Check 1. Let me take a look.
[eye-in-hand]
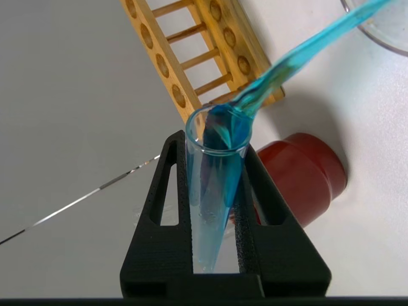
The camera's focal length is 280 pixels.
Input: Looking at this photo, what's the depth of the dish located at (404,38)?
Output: ~15.4 centimetres.
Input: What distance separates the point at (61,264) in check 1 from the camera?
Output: ~38.5 centimetres.
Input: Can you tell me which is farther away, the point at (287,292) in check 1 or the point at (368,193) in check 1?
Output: The point at (368,193) in check 1.
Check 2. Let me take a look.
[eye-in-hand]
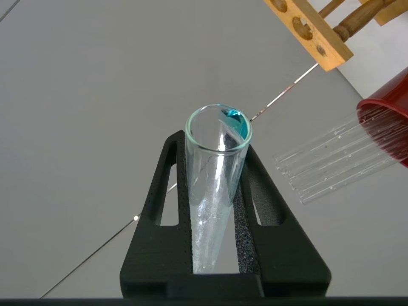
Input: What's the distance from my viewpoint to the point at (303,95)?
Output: ~42.7 centimetres.
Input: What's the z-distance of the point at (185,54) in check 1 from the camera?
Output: ~39.1 centimetres.
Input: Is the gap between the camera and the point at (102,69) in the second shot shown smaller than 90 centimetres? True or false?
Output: True.
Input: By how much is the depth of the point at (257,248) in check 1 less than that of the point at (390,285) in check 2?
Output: 39.1 centimetres.
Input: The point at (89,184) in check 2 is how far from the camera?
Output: ~46.5 centimetres.
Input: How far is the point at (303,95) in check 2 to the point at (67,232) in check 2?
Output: ~46.4 centimetres.
